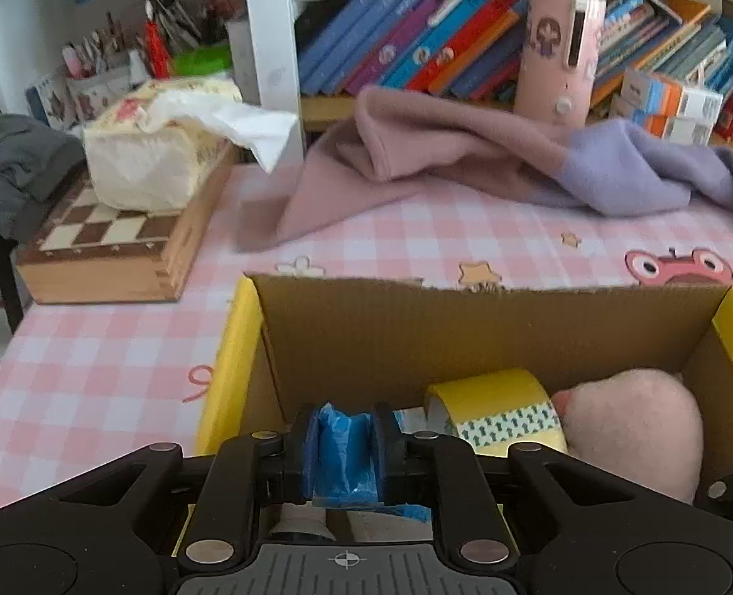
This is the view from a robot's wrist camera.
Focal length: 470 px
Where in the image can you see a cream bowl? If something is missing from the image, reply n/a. n/a
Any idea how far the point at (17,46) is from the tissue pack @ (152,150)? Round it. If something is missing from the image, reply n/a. 47 cm
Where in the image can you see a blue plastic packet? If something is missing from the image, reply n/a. (341,451)
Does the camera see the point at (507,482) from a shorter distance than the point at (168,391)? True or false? True
